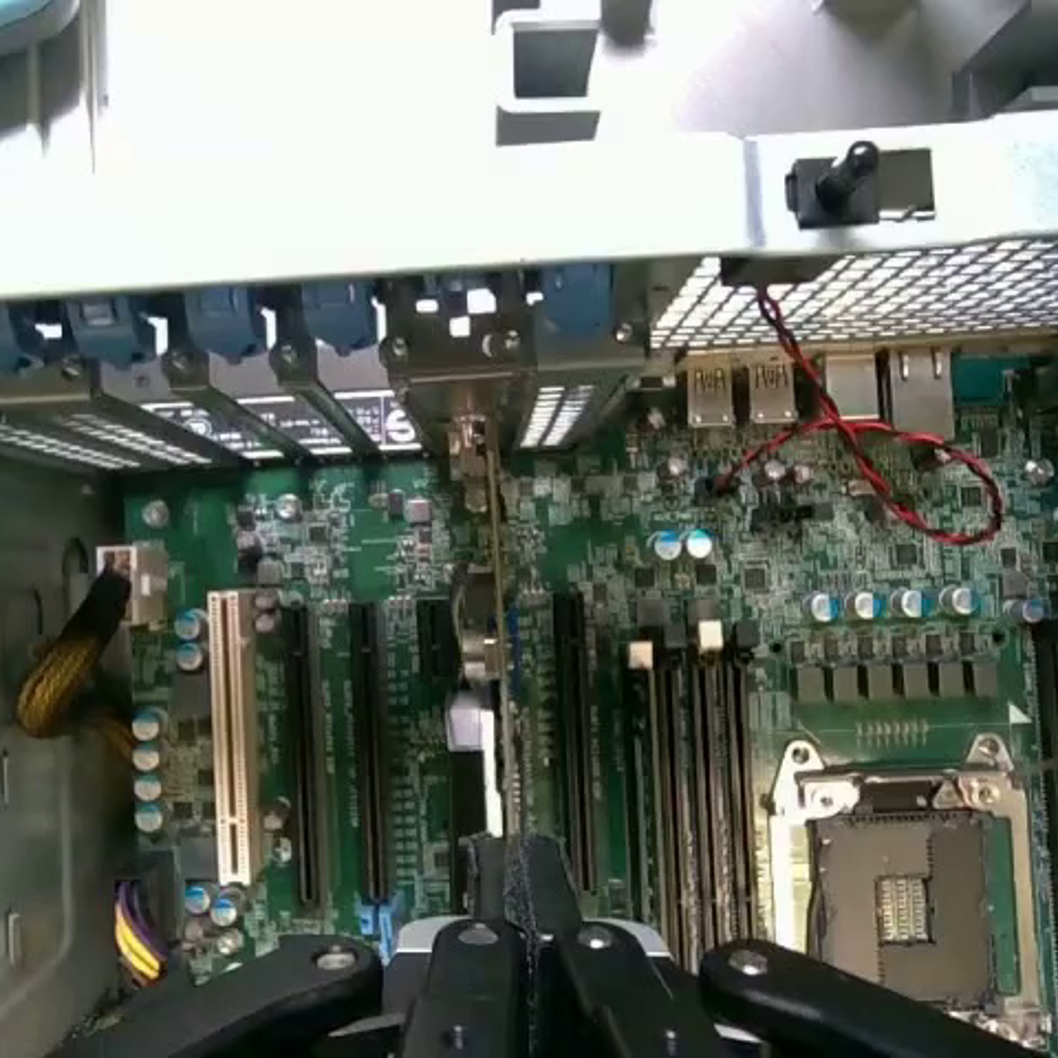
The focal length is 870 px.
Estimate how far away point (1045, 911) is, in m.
0.257
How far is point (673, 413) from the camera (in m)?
0.259
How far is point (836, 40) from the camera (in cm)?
28.3
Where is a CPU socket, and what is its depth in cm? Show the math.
Location: (891, 882)
Opposite edges: (773, 894), (1033, 884)
Span in the image = √((1033 - 773)² + (894 - 884)²) = 260 px
Actual span ≈ 7.8 cm
Depth = focal length × actual span / span in the image = 870 × 7.8 / 260 = 26.1 cm
